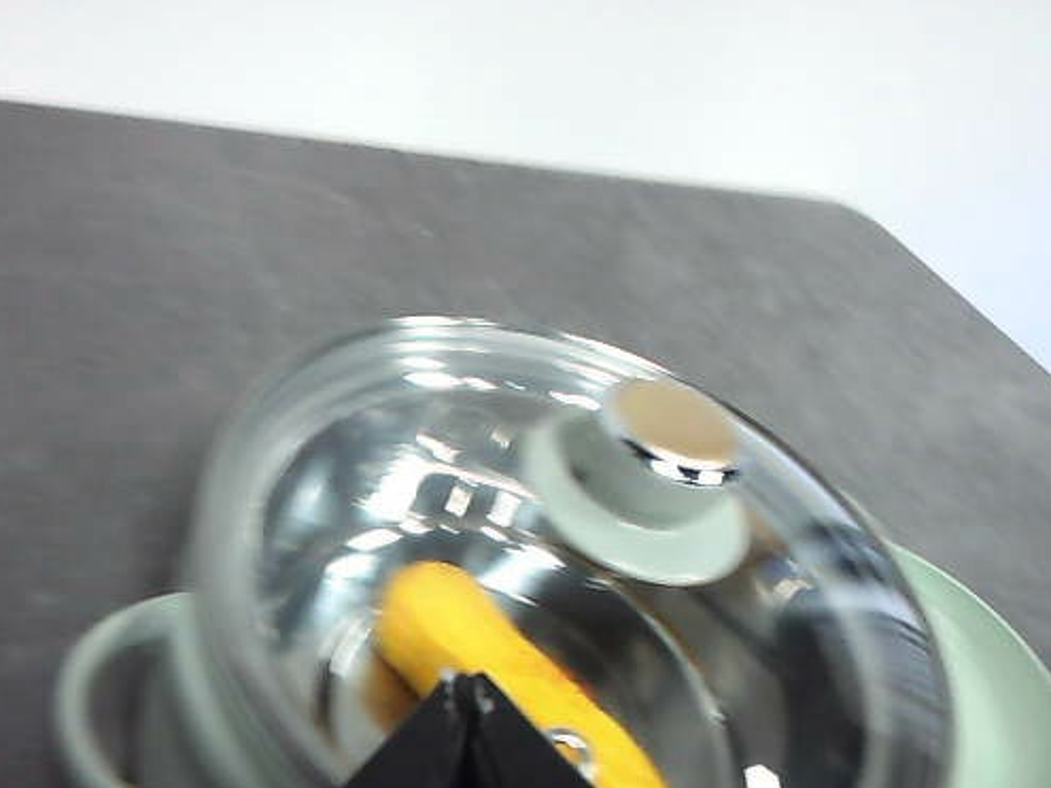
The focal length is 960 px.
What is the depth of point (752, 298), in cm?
80.2
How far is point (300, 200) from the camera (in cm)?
68.3
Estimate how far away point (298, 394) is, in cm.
31.5
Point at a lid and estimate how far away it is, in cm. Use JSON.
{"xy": [665, 551], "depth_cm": 26.7}
